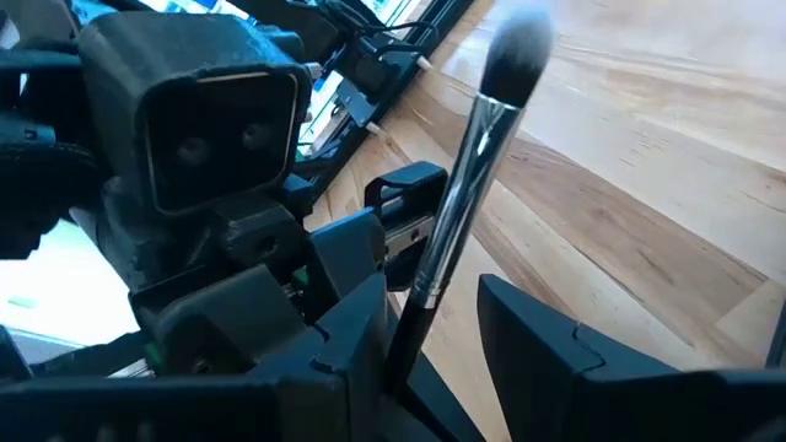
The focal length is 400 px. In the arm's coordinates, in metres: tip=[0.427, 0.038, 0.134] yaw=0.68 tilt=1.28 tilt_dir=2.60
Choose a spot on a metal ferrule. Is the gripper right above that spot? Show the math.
Metal ferrule: at (495, 117)
Spot straight below the gripper: (658, 406)
Offset right in the image ~ 0.046 m, ignoring height (the point only appears left of the landing spot because of the viewpoint)
Offset up in the image ~ -0.008 m, ignoring height (the point only appears above the landing spot because of the viewpoint)
Image right, in the arm's axes = (cos(yaw), sin(yaw)) = (cos(0.68), sin(0.68)) = (0.778, 0.629)
Image up, in the arm's axes = (-sin(yaw), cos(yaw)) = (-0.629, 0.778)
Move = offset right * image right + offset up * image up = 0.046 * (0.778, 0.629) + (-0.008) * (-0.629, 0.778) = (0.041, 0.023) m
New position = tip + move = (0.427, 0.038) + (0.041, 0.023) = (0.468, 0.061) m
Distance to move = sqrt(0.041**2 + 0.023**2) = 0.047 m
Lined up (within 0.02 m)? 0.047 >= 0.02, so no
